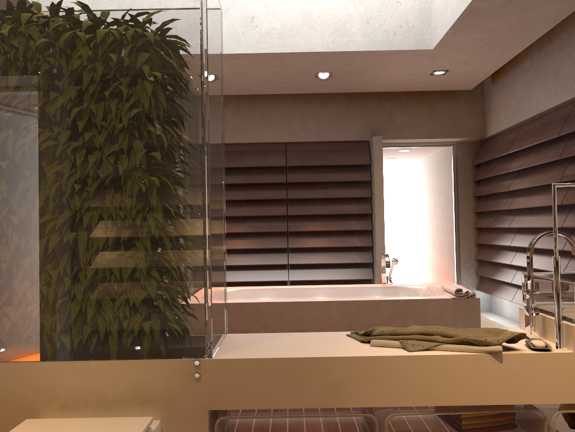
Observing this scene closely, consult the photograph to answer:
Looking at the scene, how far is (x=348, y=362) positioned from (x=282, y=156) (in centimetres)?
450

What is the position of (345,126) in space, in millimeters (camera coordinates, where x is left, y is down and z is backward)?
(-682, -1052, -5847)

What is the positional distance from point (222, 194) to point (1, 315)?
78 cm

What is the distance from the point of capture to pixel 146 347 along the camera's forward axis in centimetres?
148

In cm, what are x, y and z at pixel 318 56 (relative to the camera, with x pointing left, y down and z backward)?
(-27, -141, -441)

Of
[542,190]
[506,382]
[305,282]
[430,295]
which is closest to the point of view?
[506,382]

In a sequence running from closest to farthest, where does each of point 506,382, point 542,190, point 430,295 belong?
point 506,382 < point 430,295 < point 542,190

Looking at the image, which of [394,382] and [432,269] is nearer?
[394,382]

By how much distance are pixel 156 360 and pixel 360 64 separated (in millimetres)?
3830

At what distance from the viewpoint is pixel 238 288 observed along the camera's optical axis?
13.6ft

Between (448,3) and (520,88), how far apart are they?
1579 mm

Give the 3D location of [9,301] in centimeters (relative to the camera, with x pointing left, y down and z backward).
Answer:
(83, 25, -148)

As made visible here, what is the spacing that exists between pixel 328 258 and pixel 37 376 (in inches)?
175

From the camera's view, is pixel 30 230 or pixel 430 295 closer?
pixel 30 230

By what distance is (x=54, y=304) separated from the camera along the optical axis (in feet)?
4.86

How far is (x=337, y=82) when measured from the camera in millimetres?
5230

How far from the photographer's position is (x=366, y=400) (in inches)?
58.0

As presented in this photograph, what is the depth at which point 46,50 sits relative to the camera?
1500 millimetres

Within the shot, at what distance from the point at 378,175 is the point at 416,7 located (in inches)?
73.4

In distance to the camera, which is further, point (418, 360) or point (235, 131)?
point (235, 131)

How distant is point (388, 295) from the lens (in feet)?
13.5

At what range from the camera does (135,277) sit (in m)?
1.48

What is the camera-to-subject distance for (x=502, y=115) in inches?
211
